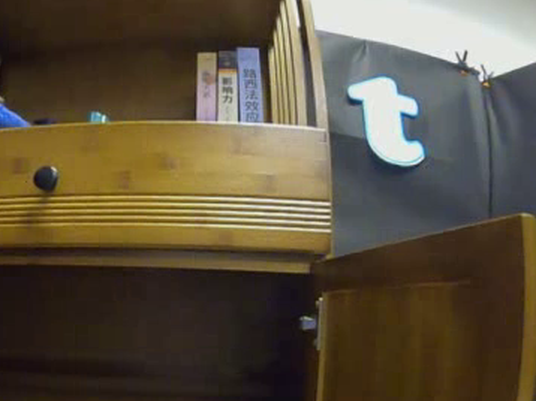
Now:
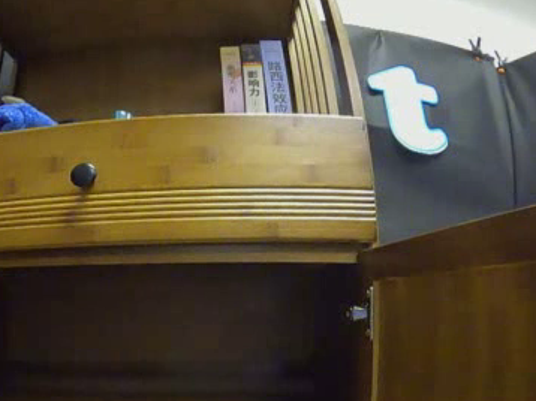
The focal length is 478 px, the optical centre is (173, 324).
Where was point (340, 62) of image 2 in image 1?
[310, 72]
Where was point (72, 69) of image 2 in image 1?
[53, 68]
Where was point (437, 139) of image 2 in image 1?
[414, 152]
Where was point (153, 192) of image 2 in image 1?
[112, 196]
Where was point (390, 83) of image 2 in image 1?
[370, 93]
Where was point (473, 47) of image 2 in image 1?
[459, 60]
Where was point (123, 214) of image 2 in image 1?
[82, 217]
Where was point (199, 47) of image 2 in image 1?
[180, 51]
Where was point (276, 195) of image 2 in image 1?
[232, 203]
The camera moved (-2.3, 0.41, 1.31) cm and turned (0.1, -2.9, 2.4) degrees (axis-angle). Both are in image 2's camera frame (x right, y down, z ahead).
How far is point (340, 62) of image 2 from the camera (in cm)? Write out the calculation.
In image 1: (310, 72)
Lens distortion: too large to triangulate
Depth ≈ 44.0 cm
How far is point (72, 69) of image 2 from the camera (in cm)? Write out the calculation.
In image 1: (53, 68)
Lens distortion: too large to triangulate
Depth ≈ 80.9 cm
